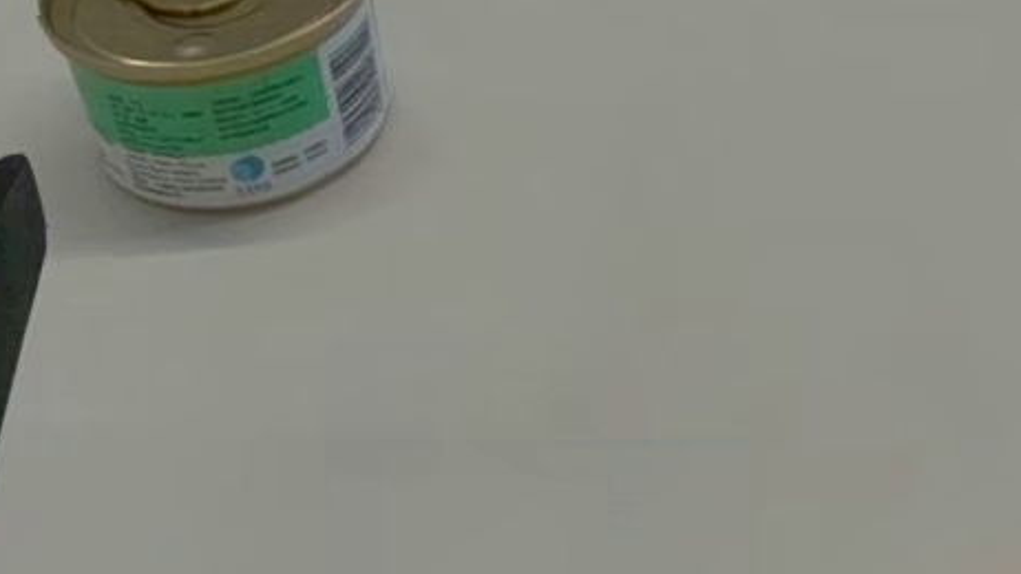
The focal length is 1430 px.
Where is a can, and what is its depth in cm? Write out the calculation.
Position in the image: (206, 5)
Endpoints: (76, 82), (375, 22)
Size in pixels = √((375 - 76)² + (82 - 22)²) = 305 px
True size ≈ 5.9 cm
Depth = focal length × true size / size in pixels = 1430 × 5.9 / 305 = 27.7 cm
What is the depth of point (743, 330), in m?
0.253
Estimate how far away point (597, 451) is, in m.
0.235
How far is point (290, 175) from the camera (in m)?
0.286
